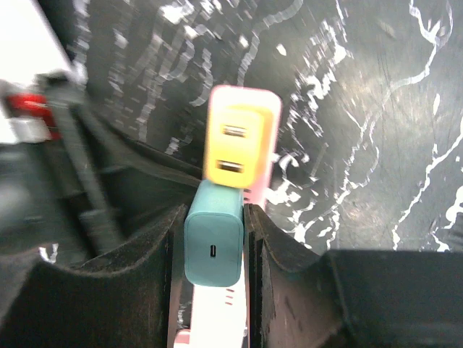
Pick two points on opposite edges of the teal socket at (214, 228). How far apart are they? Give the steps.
Real span: about 5.3 cm
Endpoints: (214, 183), (214, 286)
Span in pixels = 286 - 183 = 103 px
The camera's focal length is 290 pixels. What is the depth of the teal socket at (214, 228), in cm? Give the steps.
Distance = focal length * real span / span in pixels = 290 * 5.3 / 103 = 14.9 cm
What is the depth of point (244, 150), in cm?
14.4
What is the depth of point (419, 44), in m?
0.168
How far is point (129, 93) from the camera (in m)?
0.227
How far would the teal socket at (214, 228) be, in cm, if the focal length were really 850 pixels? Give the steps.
Distance = focal length * real span / span in pixels = 850 * 5.3 / 103 = 43.7 cm
